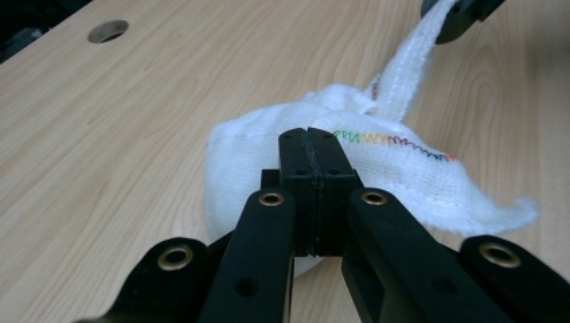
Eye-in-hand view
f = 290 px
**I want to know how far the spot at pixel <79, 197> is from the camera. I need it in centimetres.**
21 centimetres.

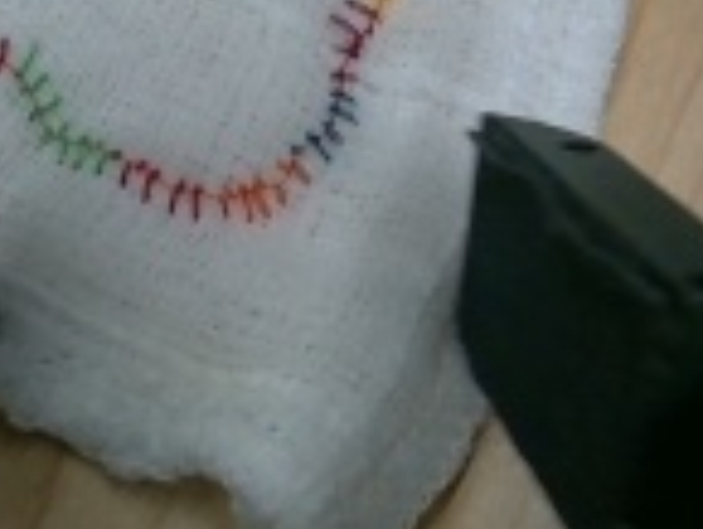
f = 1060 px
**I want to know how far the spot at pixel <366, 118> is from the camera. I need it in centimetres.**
11 centimetres.

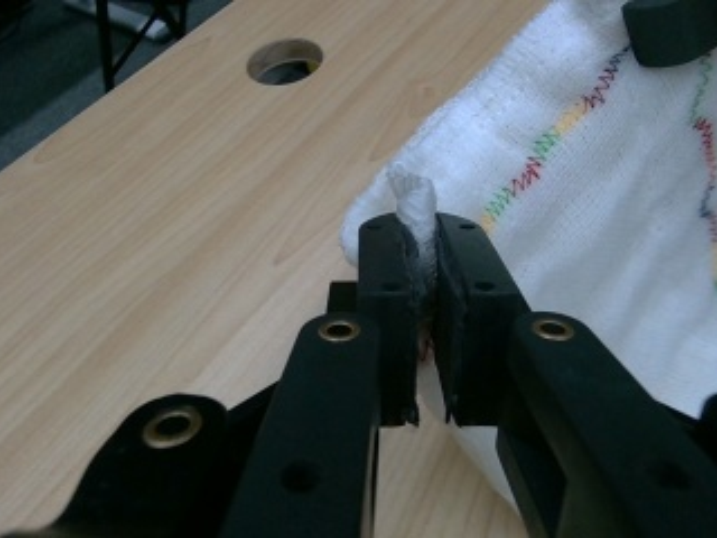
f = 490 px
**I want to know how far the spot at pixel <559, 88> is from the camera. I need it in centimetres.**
11 centimetres.

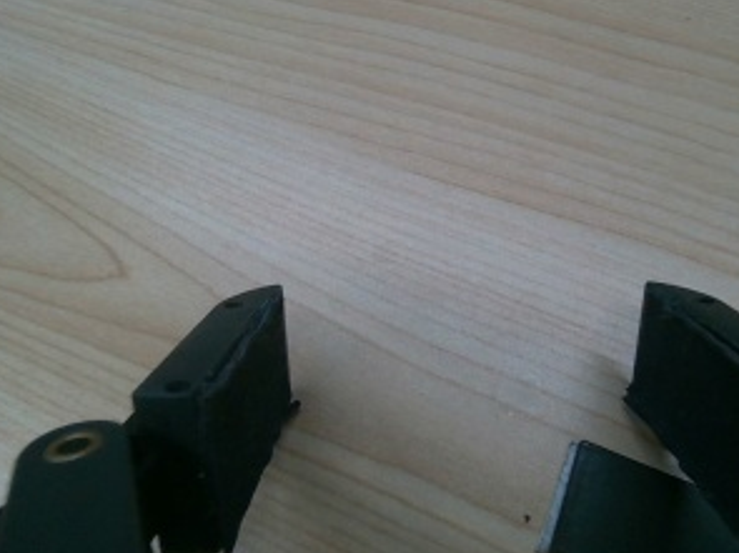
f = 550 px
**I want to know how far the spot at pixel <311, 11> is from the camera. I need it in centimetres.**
17 centimetres.

